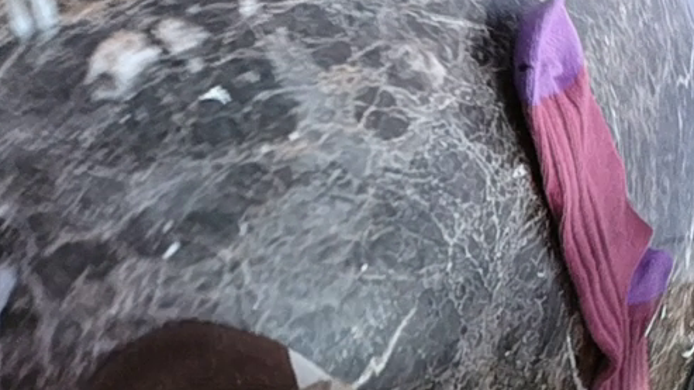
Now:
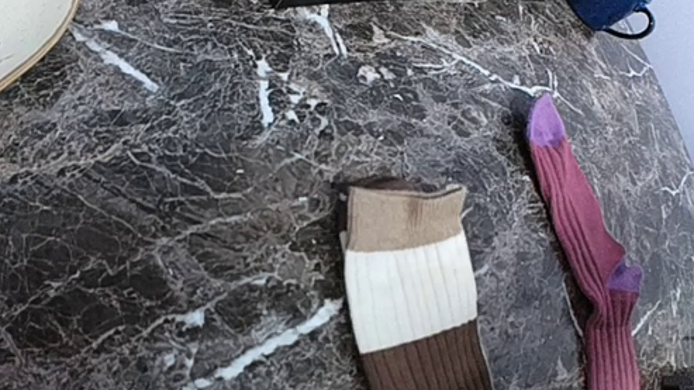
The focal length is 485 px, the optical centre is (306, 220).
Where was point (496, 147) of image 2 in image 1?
[464, 128]
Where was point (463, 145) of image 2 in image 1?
[395, 160]
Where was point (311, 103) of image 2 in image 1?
out of view
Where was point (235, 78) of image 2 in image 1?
out of view
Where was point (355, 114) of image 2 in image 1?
[89, 212]
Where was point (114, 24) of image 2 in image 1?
out of view
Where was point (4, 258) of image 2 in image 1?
out of view
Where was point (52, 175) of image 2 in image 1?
out of view
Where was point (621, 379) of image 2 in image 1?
out of view
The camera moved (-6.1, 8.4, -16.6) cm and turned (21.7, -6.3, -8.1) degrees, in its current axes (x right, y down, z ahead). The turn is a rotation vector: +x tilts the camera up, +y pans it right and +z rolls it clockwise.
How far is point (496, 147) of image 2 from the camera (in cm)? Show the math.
Same point in image 1: (464, 128)
Lens distortion: too large to triangulate
Depth by eye ≈ 30.6 cm
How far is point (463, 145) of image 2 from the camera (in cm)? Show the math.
Same point in image 1: (395, 160)
Lens distortion: too large to triangulate
Depth by eye ≈ 28.9 cm
